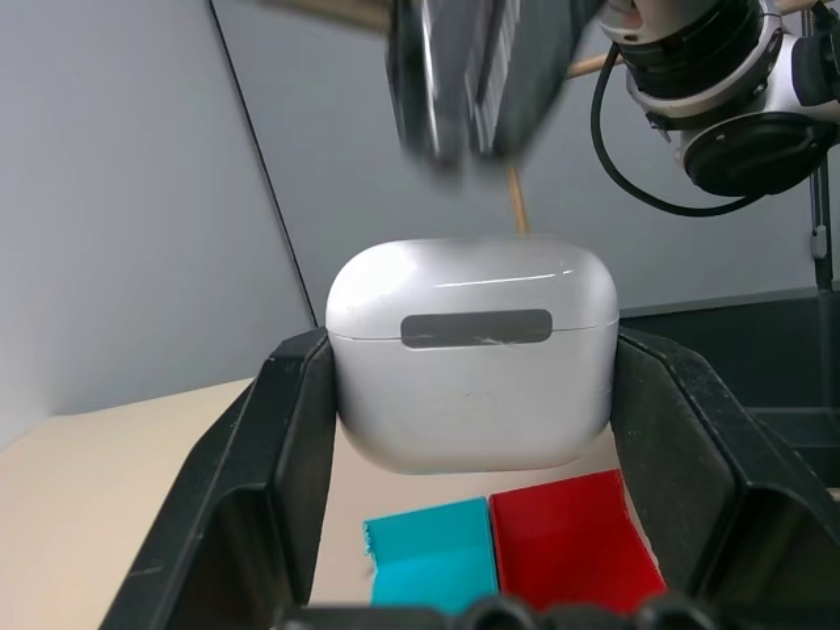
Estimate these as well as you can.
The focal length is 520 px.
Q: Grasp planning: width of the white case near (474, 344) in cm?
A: 4.7 cm
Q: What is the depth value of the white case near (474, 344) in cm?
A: 8.7 cm
